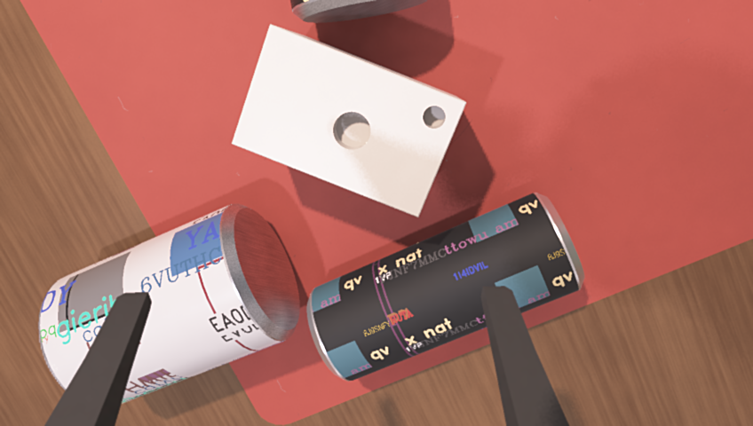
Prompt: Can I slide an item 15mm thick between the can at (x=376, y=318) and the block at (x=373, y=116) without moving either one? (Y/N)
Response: Y

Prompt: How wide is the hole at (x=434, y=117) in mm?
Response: 9mm

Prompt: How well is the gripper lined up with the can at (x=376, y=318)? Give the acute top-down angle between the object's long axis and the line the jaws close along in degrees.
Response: 25°

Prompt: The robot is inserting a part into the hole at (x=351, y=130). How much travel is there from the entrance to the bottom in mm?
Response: 9mm

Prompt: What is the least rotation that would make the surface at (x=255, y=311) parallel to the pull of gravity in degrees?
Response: 43°

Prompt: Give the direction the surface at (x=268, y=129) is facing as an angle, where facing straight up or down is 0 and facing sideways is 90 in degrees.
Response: 0°

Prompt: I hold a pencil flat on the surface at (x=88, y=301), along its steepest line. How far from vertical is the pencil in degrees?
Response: 48°

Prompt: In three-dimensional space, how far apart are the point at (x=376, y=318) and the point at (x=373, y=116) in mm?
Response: 100mm

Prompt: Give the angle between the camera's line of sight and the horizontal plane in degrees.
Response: 76°

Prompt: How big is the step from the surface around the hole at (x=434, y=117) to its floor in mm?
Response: 11mm

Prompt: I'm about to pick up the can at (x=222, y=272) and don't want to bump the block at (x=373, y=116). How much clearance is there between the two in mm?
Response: 38mm

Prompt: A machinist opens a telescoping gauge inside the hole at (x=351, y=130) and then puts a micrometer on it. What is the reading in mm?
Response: 16mm

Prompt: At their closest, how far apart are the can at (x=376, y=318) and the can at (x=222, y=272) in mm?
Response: 7mm

